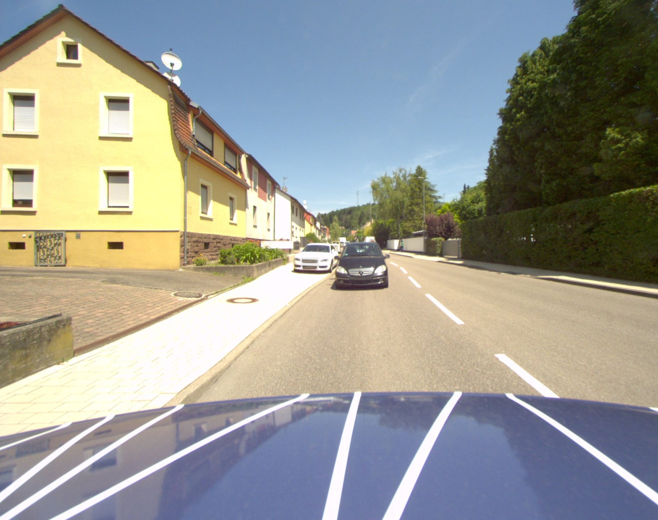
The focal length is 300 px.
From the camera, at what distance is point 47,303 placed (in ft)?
21.5

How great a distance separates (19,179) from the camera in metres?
12.4

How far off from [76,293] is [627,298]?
13559mm

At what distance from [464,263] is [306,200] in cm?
5343

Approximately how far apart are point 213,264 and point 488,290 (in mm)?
12185

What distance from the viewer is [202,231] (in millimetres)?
13982

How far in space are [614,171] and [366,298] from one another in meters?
9.18

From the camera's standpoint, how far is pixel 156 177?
39.3 ft

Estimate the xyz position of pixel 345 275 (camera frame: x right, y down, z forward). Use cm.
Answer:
(60, 50, 975)

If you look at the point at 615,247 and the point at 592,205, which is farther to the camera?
the point at 592,205

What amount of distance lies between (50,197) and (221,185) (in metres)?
6.44

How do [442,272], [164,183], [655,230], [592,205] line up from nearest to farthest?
1. [655,230]
2. [592,205]
3. [164,183]
4. [442,272]

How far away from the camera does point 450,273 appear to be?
14.0 meters

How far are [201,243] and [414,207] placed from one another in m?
32.4

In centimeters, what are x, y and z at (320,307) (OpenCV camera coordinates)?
(-16, 124, 791)

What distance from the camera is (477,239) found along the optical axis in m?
18.2

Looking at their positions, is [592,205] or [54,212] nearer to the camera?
[592,205]

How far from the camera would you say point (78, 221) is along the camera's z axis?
1219cm

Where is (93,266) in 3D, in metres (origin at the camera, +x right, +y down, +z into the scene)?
(-8.80, 0.22, 12.21)

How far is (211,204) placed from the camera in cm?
1488

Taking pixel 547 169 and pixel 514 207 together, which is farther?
pixel 514 207

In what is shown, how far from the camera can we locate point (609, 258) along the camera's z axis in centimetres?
909

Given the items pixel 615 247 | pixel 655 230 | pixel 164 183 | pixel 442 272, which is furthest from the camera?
pixel 442 272
